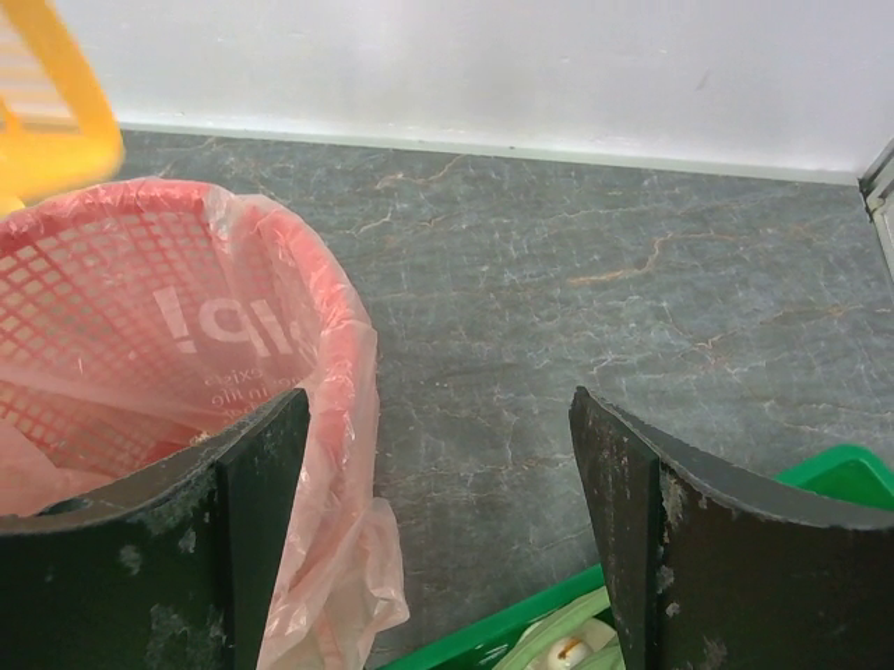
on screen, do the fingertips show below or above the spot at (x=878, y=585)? above
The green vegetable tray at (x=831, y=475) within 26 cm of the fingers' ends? no
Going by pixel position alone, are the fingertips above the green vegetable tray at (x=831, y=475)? yes
